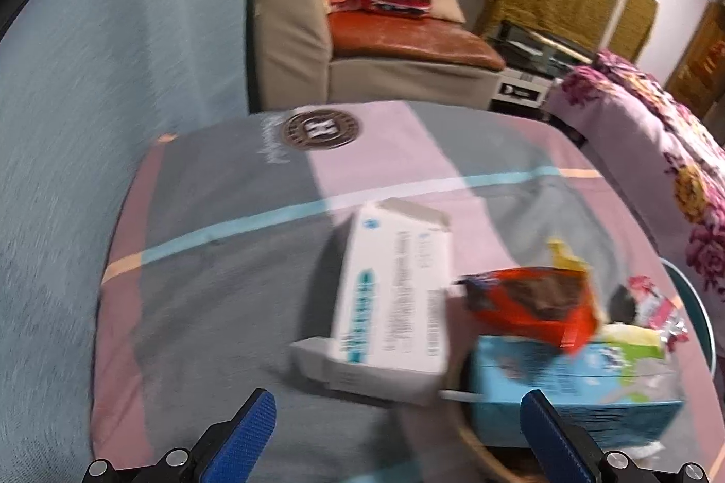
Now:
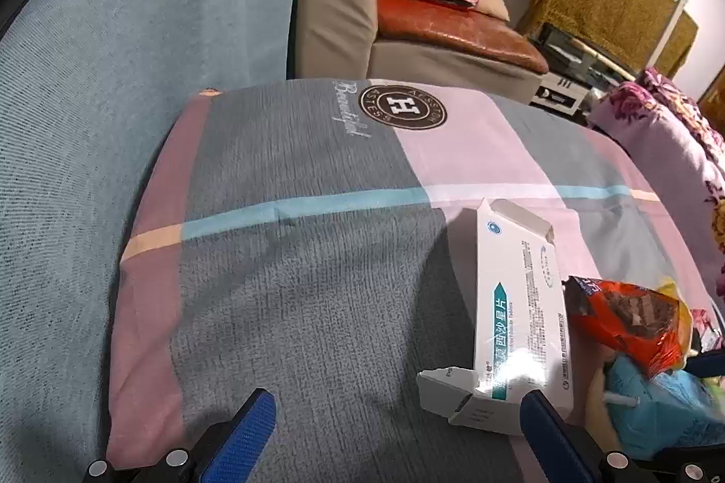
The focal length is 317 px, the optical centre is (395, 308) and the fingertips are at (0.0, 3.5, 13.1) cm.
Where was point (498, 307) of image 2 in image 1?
[362, 288]
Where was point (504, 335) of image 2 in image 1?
[365, 310]
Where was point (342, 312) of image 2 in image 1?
[250, 305]
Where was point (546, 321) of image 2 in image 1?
[414, 297]
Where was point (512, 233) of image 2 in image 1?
[393, 225]
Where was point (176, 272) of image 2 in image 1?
[138, 288]
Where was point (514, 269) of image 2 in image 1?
[385, 256]
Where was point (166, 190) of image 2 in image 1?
[132, 225]
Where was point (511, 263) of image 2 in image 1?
[383, 251]
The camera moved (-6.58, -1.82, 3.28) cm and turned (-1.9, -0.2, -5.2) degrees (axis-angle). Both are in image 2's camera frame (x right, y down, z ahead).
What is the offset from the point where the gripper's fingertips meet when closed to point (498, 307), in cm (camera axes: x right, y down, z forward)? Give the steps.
In image 1: (362, 288)
Lens distortion: small
Without the rotation = (362, 288) rotated by (1.9, 0.2, 5.2) degrees = (365, 275)
Disparity in x = 365 - 498 = -133 px
Pixels from centre = 365 - 395 = -30 px
Depth = (focal length * move right - pixels from centre * move ahead) / disparity = (317 * (-6.58) - (-30) * 3.28) / (-133) = (-2085.86 - (-98.4)) / (-133) = -1987.46 / (-133) = 14.9 cm
Right of the camera: about 5.1 cm
Down from the camera: about 0.0 cm
Offset = (right, down, depth) - fingertips = (5.1, 0.0, 14.9) - (0.0, 3.5, 13.1) = (5.1, -3.5, 1.8) cm
Between the fingers? no
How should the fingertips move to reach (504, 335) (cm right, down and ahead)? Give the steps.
In image 1: (365, 310)
Lens distortion: small
Without the rotation = (365, 310) rotated by (1.9, 0.2, 5.2) degrees = (367, 297)
Disparity in x = 367 - 504 = -137 px
Pixels from centre = 367 - 395 = -28 px
Depth = (focal length * move right - pixels from centre * move ahead) / disparity = (317 * (-6.58) - (-28) * 3.28) / (-137) = (-2085.86 - (-91.84)) / (-137) = -1994.02 / (-137) = 14.6 cm
Right of the camera: about 5.2 cm
Down from the camera: about 1.3 cm
Offset = (right, down, depth) - fingertips = (5.2, 1.3, 14.6) - (0.0, 3.5, 13.1) = (5.2, -2.2, 1.5) cm
Between the fingers? no
